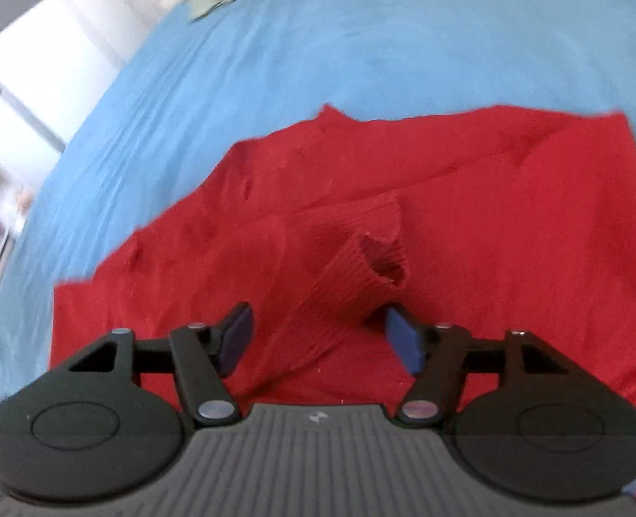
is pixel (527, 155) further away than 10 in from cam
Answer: No
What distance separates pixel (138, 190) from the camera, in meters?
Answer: 0.357 m
